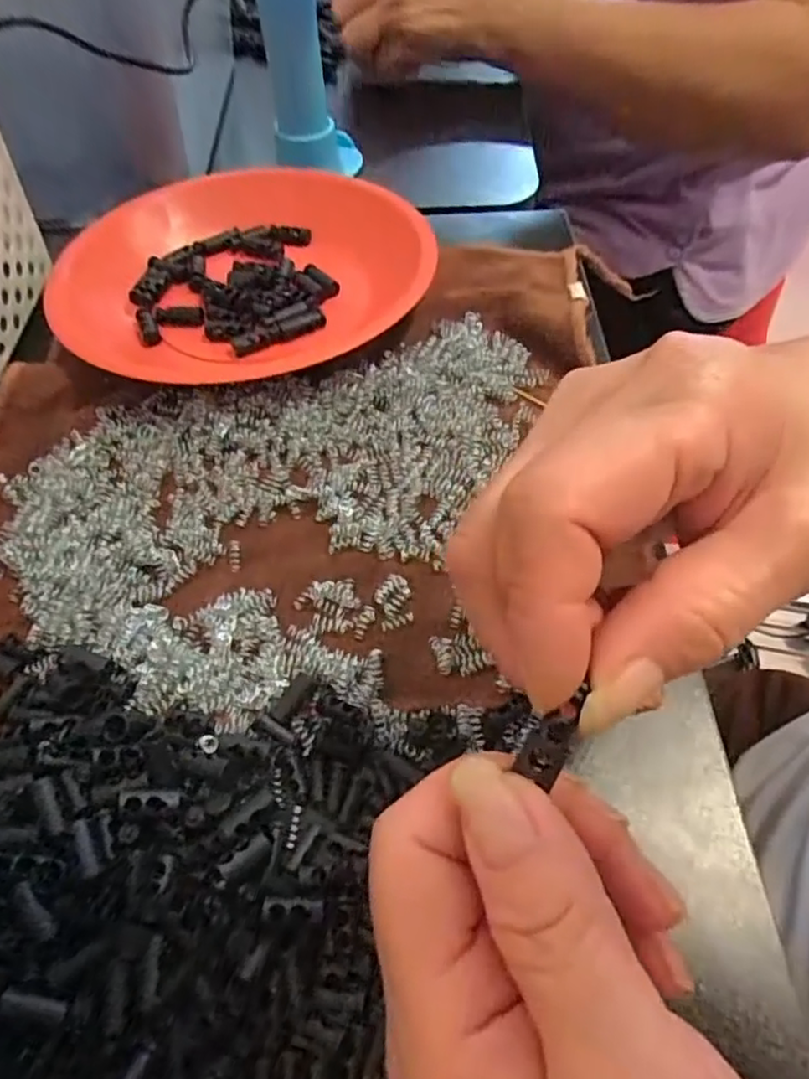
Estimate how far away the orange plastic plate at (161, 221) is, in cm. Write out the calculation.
Edge pixels: (44, 308), (437, 243)
True size ≈ 22.0 cm
Apparent size = √((437 - 44)² + (308 - 243)²) = 398 px
Focal length ≈ 660 px
Distance from the camera = focal length · true size / apparent size = 660 · 22.0 / 398 = 36.5 cm
